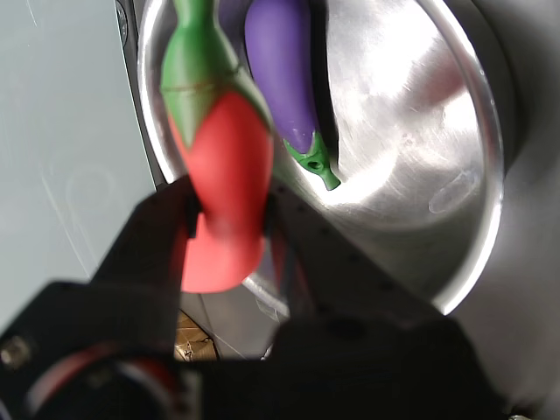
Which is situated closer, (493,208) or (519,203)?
(493,208)

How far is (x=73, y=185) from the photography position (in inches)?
15.26

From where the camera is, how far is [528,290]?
19.6 centimetres

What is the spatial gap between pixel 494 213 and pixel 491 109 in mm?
33

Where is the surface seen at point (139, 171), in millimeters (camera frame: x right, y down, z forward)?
(-163, -50, 447)

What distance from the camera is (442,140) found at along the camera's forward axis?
201mm

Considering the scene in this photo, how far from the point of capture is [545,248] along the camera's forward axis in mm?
178

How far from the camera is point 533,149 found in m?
0.16

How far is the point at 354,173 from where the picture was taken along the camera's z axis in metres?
0.25

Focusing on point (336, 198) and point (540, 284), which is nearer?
point (540, 284)

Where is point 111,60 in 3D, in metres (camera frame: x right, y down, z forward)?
(-0.181, -0.173, 0.369)

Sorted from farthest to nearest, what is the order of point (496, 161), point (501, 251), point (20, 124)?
1. point (20, 124)
2. point (501, 251)
3. point (496, 161)

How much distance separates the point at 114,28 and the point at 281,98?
0.861 feet

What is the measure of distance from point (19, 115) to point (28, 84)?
3.4 centimetres

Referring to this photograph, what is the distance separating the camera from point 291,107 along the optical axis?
234 millimetres

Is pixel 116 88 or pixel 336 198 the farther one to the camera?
pixel 116 88

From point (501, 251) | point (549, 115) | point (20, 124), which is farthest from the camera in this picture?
point (20, 124)

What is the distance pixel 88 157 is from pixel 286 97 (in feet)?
0.90

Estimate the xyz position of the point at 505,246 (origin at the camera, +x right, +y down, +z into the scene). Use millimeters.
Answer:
(148, 21, 199)

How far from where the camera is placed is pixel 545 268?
0.596ft

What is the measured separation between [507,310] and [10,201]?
0.48 meters

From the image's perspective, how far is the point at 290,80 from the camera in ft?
0.73

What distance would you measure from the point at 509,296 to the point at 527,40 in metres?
0.17
